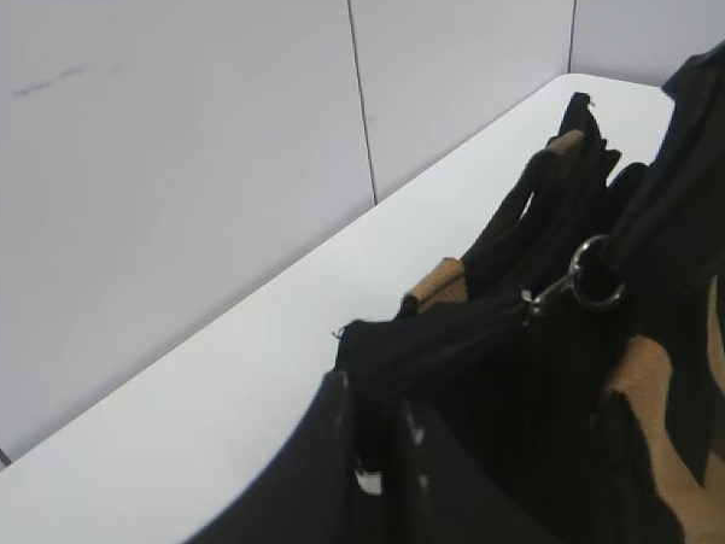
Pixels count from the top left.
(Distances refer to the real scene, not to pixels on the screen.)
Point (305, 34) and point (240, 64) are 6.8 centimeters apart.
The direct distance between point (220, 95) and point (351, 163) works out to 16.8 centimeters.
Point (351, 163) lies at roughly 58.4 centimeters from the camera.
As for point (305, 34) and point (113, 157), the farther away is point (305, 34).
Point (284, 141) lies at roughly 51.1 centimeters from the camera.
